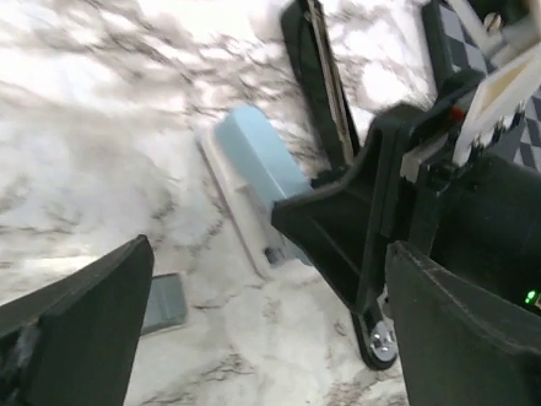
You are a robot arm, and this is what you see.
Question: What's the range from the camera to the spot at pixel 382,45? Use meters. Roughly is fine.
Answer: 0.46 meters

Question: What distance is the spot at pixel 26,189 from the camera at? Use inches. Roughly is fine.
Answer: 9 inches

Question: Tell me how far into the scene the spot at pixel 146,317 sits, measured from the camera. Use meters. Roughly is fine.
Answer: 0.25 meters

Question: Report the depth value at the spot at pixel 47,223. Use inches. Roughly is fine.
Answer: 10 inches

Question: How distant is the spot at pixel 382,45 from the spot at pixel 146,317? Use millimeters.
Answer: 342 millimeters

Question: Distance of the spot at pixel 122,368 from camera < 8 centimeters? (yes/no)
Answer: no

